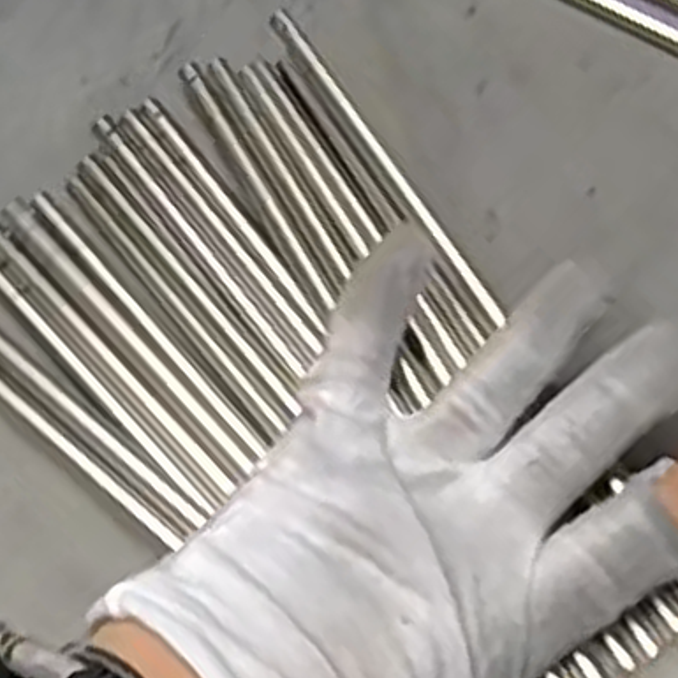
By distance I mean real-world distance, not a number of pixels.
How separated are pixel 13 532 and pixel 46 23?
6.88 inches

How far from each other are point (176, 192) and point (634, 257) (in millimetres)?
139

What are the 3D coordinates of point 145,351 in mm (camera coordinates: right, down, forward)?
(-55, 4, 339)

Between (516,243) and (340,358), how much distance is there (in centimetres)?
9.4

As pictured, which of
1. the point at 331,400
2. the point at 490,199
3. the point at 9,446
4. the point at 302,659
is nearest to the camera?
the point at 302,659

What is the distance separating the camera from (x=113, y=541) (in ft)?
1.052

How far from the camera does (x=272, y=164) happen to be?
357 millimetres

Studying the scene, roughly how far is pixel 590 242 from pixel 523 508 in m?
0.113

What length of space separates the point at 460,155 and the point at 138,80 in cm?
10.7

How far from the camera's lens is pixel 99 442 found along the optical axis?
0.324 m

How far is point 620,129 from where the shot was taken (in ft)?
1.258

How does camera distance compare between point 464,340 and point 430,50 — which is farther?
point 430,50

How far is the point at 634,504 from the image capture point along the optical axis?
278 millimetres

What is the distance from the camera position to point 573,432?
29.0 cm

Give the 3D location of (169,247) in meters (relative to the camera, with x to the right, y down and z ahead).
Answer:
(-0.050, -0.027, 0.352)

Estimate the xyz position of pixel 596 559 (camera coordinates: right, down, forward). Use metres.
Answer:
(0.056, 0.048, 0.275)

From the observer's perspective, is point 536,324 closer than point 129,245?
Yes

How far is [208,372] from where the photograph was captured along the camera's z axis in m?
0.337

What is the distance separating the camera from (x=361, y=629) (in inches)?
10.50

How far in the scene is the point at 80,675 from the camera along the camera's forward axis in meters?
0.223

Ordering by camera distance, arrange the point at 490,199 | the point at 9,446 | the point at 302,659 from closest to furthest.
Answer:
the point at 302,659 < the point at 9,446 < the point at 490,199

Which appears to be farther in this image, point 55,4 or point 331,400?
point 55,4

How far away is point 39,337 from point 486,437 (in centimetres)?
13.3
